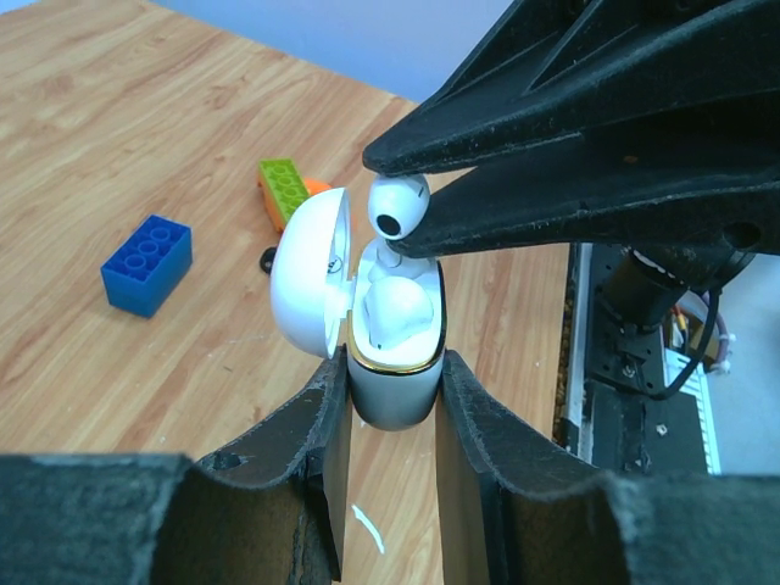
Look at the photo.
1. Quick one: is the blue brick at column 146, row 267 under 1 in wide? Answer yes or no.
No.
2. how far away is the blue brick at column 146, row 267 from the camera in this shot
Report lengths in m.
Close to 0.373 m.
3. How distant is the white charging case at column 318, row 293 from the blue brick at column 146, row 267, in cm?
Around 31.5 cm, point to point.
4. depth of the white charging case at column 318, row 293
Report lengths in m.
The camera is 0.106 m from the white charging case at column 318, row 293.
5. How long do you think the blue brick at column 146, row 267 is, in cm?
I'd put the blue brick at column 146, row 267 at 7.5 cm.
